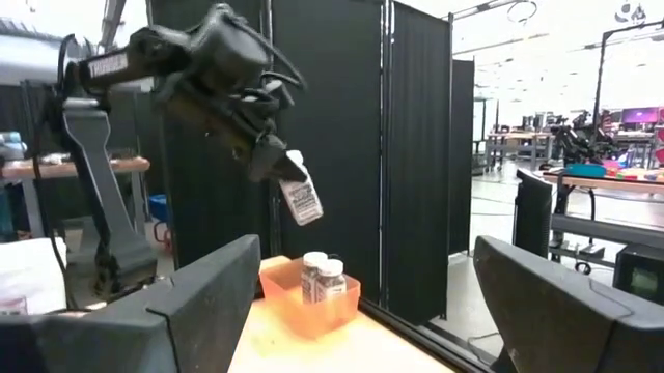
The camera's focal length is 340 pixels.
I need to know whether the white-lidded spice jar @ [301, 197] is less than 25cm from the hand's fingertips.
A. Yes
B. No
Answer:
B
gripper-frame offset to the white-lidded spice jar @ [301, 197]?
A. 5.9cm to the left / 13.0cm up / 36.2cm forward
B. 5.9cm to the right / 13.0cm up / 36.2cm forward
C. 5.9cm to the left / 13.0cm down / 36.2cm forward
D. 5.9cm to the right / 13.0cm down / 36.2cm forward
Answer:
C
